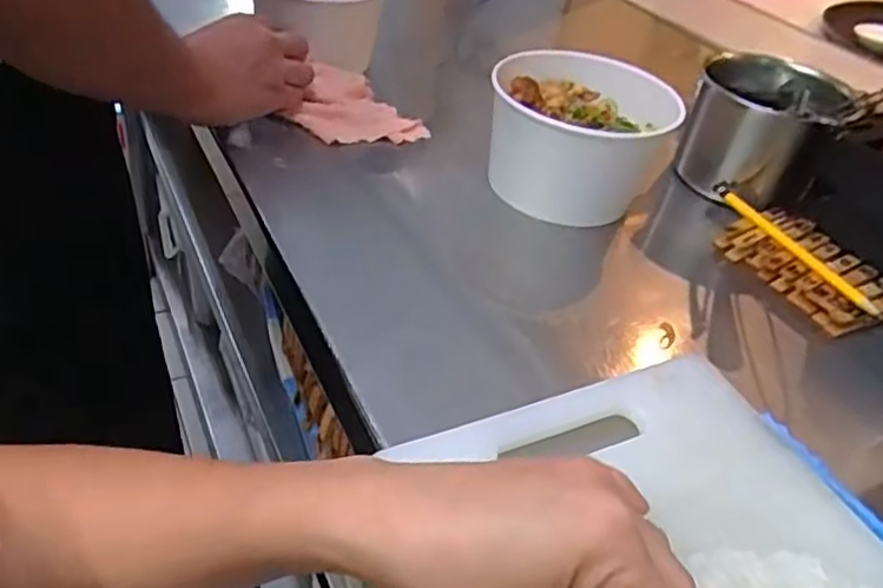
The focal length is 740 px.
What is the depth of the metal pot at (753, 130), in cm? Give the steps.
Edges: (767, 54), (716, 202)
Physical size: about 12.1 cm
Size in the image = sqrt((767 - 716)^2 + (202 - 54)^2) = 157 px
Distance from the camera = focal length * physical size / size in the image = 740 * 12.1 / 157 = 57.0 cm
